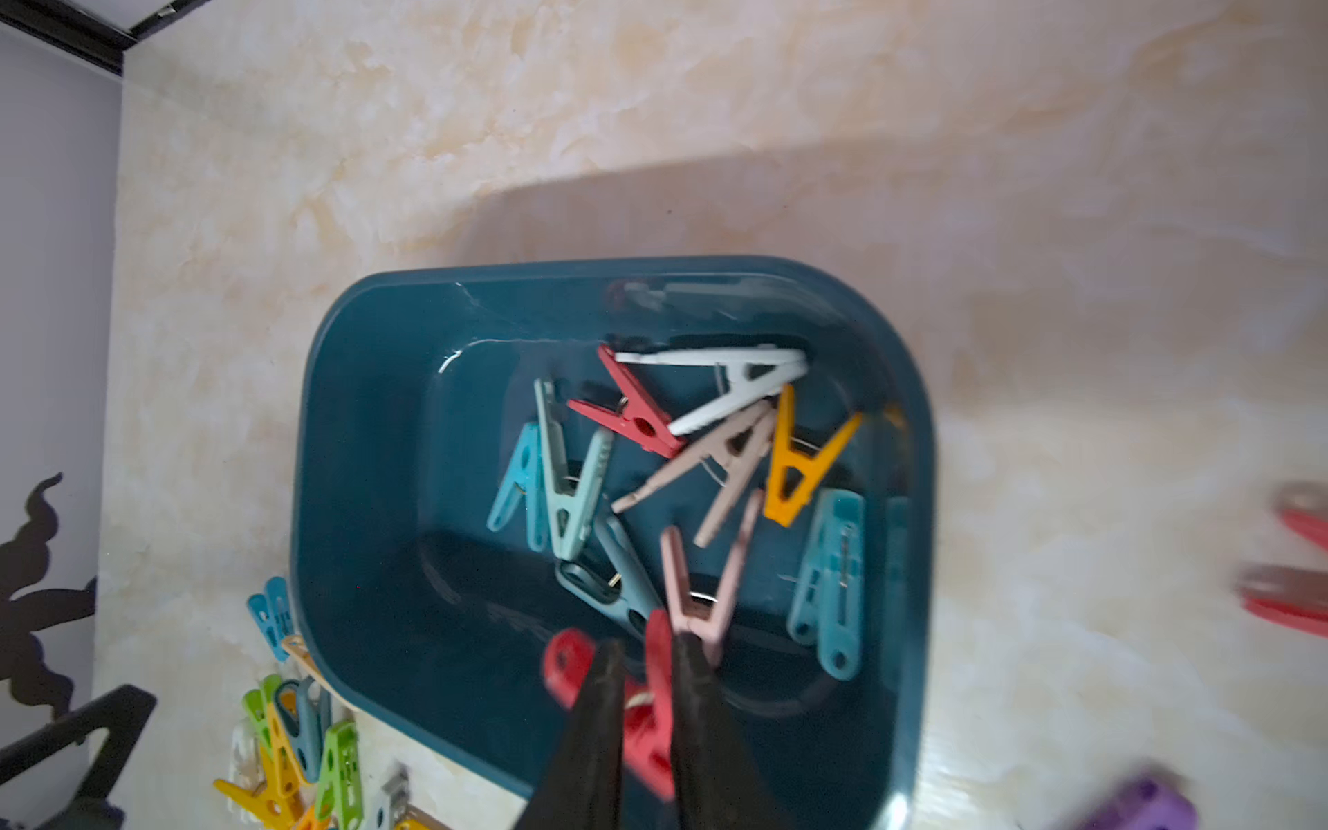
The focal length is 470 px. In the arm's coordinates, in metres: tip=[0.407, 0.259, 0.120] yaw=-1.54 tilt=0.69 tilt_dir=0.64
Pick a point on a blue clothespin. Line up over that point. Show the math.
Blue clothespin: at (827, 595)
Where the gripper would land: (761, 562)
Error right in the picture: about 0.027 m
Error up in the picture: about -0.004 m
Picture right, in the arm's axes = (cos(yaw), sin(yaw)) = (cos(-1.54), sin(-1.54)) = (0.031, -1.000)
Picture up, in the arm's axes = (-sin(yaw), cos(yaw)) = (1.000, 0.031)
Move = error right * picture right + error up * picture up = 0.027 * (0.031, -1.000) + (-0.004) * (1.000, 0.031) = (-0.003, -0.027) m
New position = tip + move = (0.407, 0.259) + (-0.003, -0.027) = (0.404, 0.232) m
Distance to move = sqrt((-0.003)^2 + (-0.027)^2) = 0.027 m
Lined up before moving (within 0.02 m)? 0.027 >= 0.02, so no
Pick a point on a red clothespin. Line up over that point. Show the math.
Red clothespin: at (643, 422)
Where the gripper would land: (761, 562)
Error right in the picture: about -0.048 m
Error up in the picture: about 0.053 m
Picture right, in the arm's axes = (cos(yaw), sin(yaw)) = (cos(-1.54), sin(-1.54)) = (0.031, -1.000)
Picture up, in the arm's axes = (-sin(yaw), cos(yaw)) = (1.000, 0.031)
Move = error right * picture right + error up * picture up = -0.048 * (0.031, -1.000) + 0.053 * (1.000, 0.031) = (0.052, 0.050) m
New position = tip + move = (0.407, 0.259) + (0.052, 0.050) = (0.459, 0.309) m
Distance to move = sqrt(0.052^2 + 0.050^2) = 0.072 m
Lined up before moving (within 0.02 m)? 0.072 >= 0.02, so no
